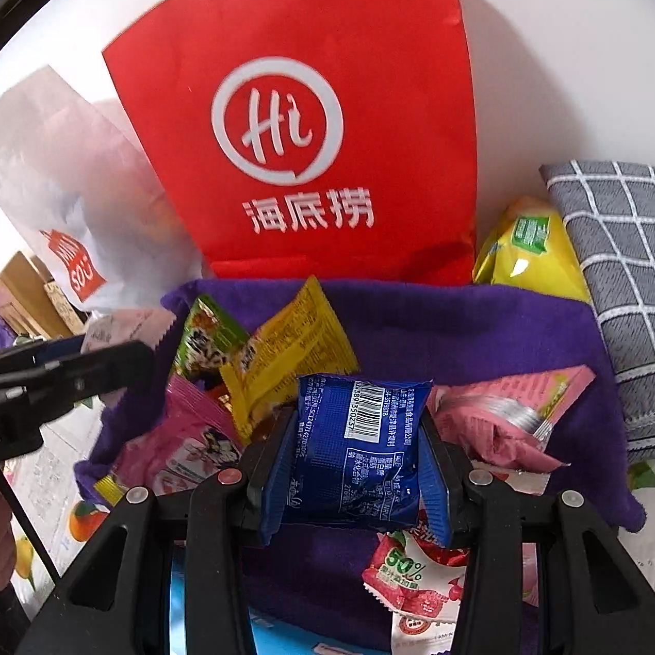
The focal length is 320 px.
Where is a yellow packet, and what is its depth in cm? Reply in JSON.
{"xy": [304, 339], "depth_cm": 17.2}
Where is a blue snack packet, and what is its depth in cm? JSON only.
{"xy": [356, 453], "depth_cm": 10.1}
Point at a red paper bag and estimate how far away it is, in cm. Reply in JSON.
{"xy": [304, 123], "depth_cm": 14.7}
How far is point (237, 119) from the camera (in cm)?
14.8
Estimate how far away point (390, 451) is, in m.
0.101
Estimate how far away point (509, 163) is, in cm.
23.1
